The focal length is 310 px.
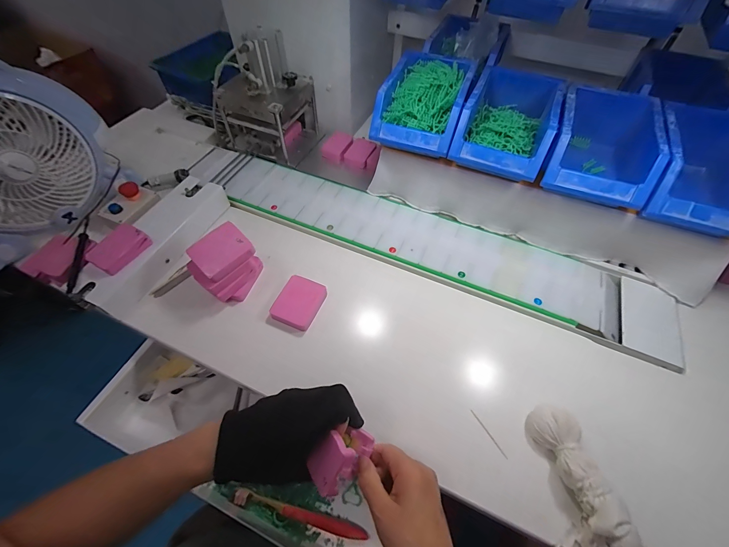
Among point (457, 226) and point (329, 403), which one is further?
point (457, 226)

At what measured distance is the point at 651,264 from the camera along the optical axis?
48.8cm

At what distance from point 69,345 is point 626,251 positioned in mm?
1746

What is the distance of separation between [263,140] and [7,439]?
1500 mm

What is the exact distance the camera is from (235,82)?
608mm

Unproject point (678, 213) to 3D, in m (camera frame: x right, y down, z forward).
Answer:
(0.388, -0.074, 0.389)

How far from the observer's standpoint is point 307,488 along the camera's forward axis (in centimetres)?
42.9

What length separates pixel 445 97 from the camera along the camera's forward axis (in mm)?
470

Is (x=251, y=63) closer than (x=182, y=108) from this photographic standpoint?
Yes

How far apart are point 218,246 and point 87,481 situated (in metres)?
0.268

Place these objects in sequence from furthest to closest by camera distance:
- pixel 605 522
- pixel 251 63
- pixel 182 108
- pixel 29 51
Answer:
pixel 29 51
pixel 182 108
pixel 251 63
pixel 605 522

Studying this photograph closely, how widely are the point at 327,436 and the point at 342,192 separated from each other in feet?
1.377

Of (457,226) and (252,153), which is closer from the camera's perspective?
(457,226)

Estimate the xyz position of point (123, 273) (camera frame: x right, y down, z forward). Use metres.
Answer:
(-0.336, 0.000, 0.438)

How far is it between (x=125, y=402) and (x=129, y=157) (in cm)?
49.5

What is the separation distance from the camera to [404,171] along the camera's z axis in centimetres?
52.5

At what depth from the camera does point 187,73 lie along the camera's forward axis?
0.811 m

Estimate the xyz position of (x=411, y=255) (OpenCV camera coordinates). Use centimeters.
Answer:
(7.6, -2.9, 50.6)

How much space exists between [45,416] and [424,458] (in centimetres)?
144.9

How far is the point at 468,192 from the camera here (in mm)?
515

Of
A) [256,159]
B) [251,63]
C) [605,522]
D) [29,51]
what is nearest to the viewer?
[605,522]

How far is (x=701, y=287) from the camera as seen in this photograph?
45.2cm

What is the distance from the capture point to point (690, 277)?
17.99 inches
